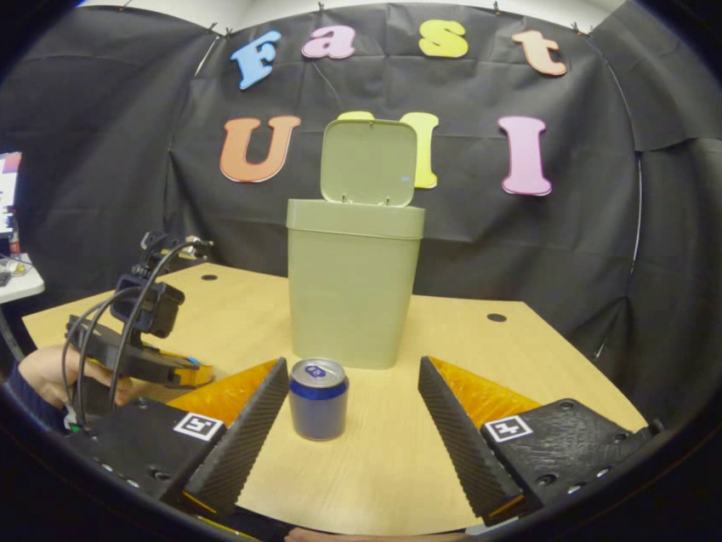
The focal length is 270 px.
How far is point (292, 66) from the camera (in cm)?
85.9
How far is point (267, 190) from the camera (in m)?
0.89
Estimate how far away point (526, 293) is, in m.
0.75
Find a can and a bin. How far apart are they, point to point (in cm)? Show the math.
Can: pixel (318, 398), depth ≈ 22.3 cm
Bin: pixel (354, 282), depth ≈ 38.2 cm
Gap in the image plane ≈ 11.4 cm
Depth gap = 38.2 − 22.3 = 15.9 cm
Straight-line distance = √(gap in the image plane² + depth gap²) = √(11.4² + 15.9²) = 19.6 cm
